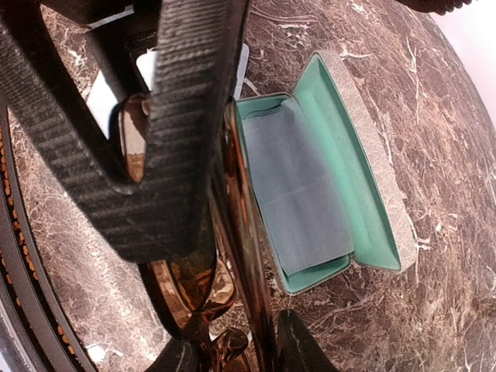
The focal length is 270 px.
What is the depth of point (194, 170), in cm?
3.8
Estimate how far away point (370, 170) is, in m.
0.149
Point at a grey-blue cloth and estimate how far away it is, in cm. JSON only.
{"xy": [307, 226], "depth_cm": 21.2}
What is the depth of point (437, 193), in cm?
26.7
